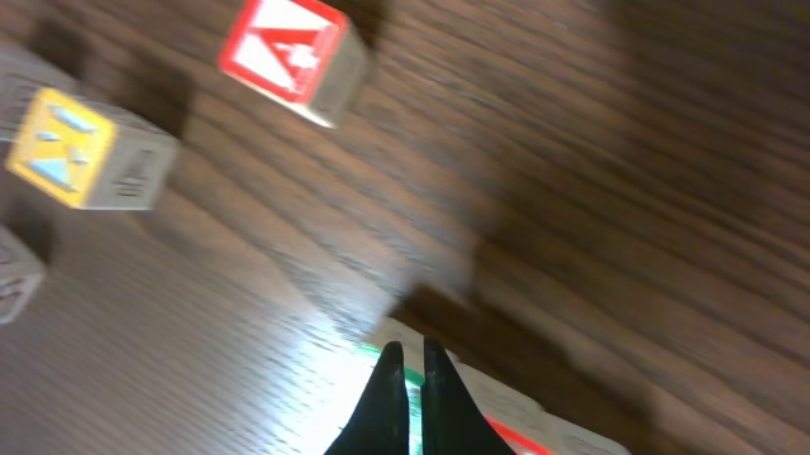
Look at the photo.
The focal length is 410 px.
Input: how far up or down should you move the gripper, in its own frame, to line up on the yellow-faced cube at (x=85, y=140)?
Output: 4.2 cm up
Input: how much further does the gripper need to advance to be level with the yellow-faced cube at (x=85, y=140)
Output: approximately 5.4 cm
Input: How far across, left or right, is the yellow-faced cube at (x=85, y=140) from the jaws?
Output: 9.9 cm to the left
